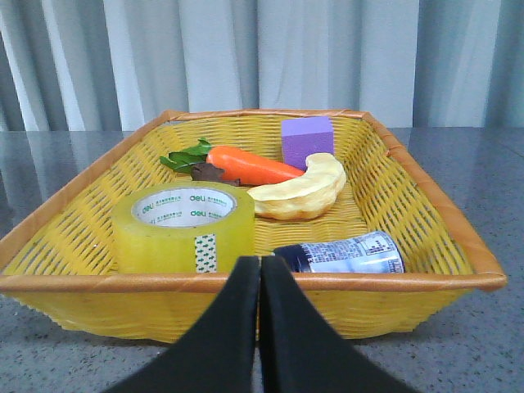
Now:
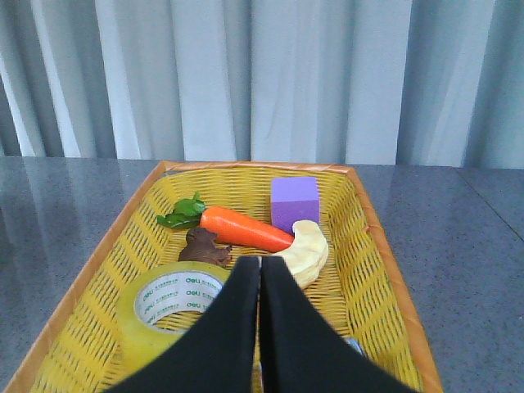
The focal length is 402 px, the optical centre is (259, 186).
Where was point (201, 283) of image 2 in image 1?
[206, 201]
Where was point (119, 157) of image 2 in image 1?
[124, 129]
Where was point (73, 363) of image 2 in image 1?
[60, 261]
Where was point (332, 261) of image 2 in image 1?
[350, 195]
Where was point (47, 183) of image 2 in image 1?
[49, 148]
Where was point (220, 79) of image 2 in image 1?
[226, 39]
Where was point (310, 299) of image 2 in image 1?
[327, 225]
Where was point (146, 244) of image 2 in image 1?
[148, 179]
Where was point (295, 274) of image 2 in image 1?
[309, 194]
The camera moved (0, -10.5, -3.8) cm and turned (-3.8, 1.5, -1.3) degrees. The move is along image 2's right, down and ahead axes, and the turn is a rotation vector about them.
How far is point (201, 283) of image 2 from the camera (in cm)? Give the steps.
In image 1: (206, 201)
Lens distortion: small
Without the rotation = (206, 201) rotated by (3.8, -1.5, 1.3) degrees = (195, 173)
Disparity in y = 173 − 283 = -110 px
Pixels from centre = 173 − 186 = -13 px
Depth = (focal length × move down − pixels from centre × move ahead) / disparity = (402 × (-10.5) − (-13) × (-3.8)) / (-110) = (-4221 − 49.4) / (-110) = -4270.4 / (-110) = 38.8 cm
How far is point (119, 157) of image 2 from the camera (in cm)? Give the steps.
In image 1: (124, 129)
Lens distortion: small
Without the rotation = (124, 129) rotated by (3.8, -1.5, 1.3) degrees = (112, 98)
Disparity in y = 98 − 157 = -59 px
Pixels from centre = 98 − 186 = -88 px
Depth = (focal length × move down − pixels from centre × move ahead) / disparity = (402 × (-10.5) − (-88) × (-3.8)) / (-59) = (-4221 − 334.4) / (-59) = -4555.4 / (-59) = 77.2 cm
